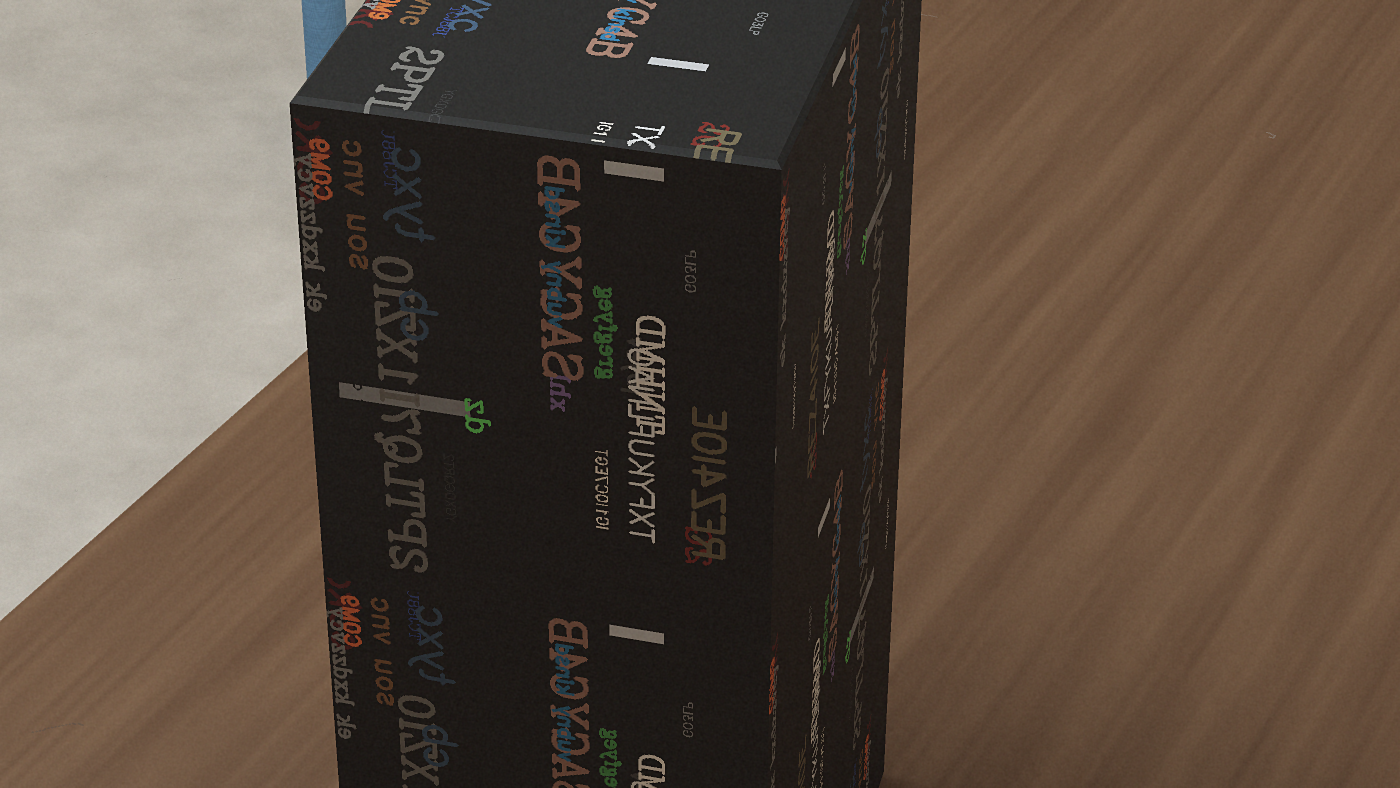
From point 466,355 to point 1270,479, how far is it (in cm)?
26.7

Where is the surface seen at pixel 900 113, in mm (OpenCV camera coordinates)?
(30, -42, 498)

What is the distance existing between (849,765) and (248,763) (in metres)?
0.114

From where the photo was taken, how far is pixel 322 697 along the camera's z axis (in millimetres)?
606

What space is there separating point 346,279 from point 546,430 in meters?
0.034

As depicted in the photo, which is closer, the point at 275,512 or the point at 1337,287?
the point at 275,512

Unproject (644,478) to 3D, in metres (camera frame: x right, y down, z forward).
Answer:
(-0.007, 0.011, 0.446)

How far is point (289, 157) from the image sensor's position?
215.0 cm

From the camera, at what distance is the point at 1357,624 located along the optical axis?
0.625 m

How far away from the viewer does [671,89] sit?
429mm

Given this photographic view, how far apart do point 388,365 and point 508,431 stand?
0.018 meters

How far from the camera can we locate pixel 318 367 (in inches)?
17.69

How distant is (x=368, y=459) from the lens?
45.6 cm

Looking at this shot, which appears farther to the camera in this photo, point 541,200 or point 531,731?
point 531,731

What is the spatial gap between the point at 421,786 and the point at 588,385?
8.1 cm

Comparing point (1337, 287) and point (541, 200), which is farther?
point (1337, 287)

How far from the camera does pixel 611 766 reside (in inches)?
18.74

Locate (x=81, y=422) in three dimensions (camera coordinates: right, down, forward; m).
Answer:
(-0.355, 0.016, 1.899)

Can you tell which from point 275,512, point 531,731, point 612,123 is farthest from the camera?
point 275,512

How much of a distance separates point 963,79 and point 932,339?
4.55 inches

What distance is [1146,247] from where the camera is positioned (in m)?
0.737

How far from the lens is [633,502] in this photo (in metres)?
0.448

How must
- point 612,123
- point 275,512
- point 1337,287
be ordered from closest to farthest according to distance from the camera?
1. point 612,123
2. point 275,512
3. point 1337,287
